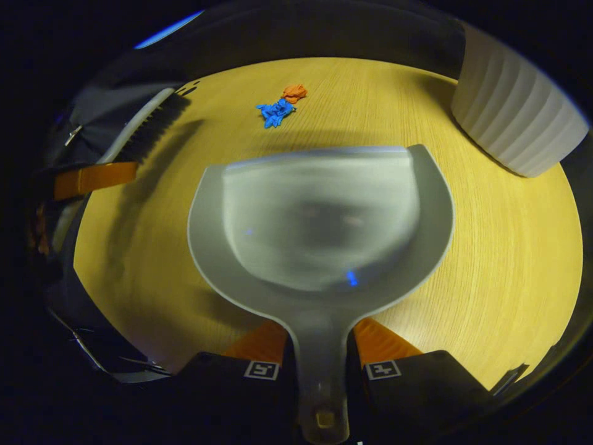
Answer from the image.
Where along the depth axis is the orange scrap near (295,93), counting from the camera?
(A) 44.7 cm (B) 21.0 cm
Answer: B
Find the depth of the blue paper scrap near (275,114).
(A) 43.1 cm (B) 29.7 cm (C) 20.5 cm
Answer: C
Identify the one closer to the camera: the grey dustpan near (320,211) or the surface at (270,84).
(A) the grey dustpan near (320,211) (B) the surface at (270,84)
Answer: A
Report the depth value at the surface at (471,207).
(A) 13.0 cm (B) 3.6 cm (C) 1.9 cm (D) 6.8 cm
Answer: A
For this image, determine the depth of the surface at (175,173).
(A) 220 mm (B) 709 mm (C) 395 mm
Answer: A
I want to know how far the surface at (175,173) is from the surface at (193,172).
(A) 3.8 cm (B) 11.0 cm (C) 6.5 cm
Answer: A
